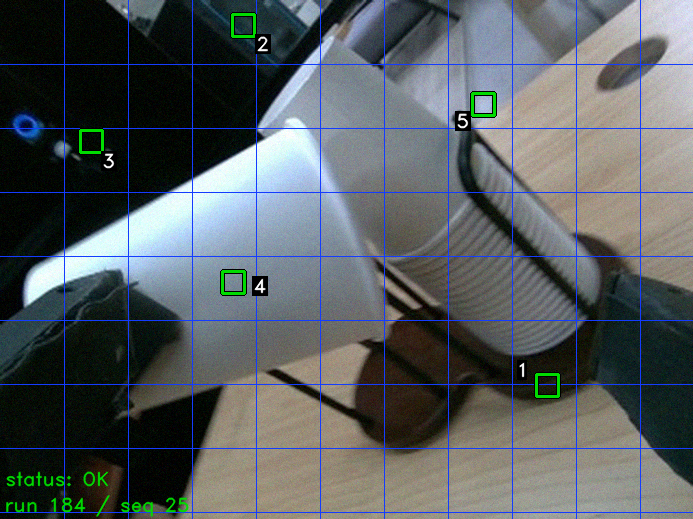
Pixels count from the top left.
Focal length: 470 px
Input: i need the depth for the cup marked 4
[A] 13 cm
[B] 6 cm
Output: [A] 13 cm
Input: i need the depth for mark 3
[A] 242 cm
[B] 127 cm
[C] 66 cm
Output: [B] 127 cm
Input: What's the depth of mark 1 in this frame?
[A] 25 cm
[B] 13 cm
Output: [A] 25 cm
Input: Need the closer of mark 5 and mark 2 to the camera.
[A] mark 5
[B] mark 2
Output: [B] mark 2
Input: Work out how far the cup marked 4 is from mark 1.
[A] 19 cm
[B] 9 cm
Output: [A] 19 cm
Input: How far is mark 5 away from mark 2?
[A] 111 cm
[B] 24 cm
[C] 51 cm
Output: [A] 111 cm
